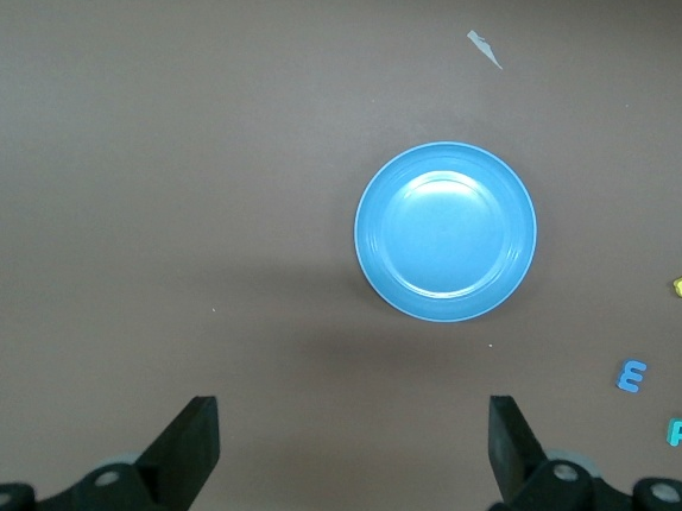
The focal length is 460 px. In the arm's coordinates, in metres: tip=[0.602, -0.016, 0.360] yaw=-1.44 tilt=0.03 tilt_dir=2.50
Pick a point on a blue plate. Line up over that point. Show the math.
Blue plate: pixel (444, 227)
Spot straight below the gripper: (381, 253)
Gap right in the picture: about 0.072 m
Gap up in the picture: about 0.026 m
Picture right, in the arm's axes = (cos(yaw), sin(yaw)) = (cos(-1.44), sin(-1.44)) = (0.130, -0.991)
Picture up, in the arm's axes = (-sin(yaw), cos(yaw)) = (0.991, 0.130)
Move = gap right * picture right + gap up * picture up = 0.072 * (0.130, -0.991) + 0.026 * (0.991, 0.130) = (0.035, -0.068) m
New position = tip + move = (0.602, -0.016) + (0.035, -0.068) = (0.637, -0.084) m
Length of the move = sqrt(0.035^2 + (-0.068)^2) = 0.076 m
Lined up before moving (within 0.02 m)? 0.076 >= 0.02, so no
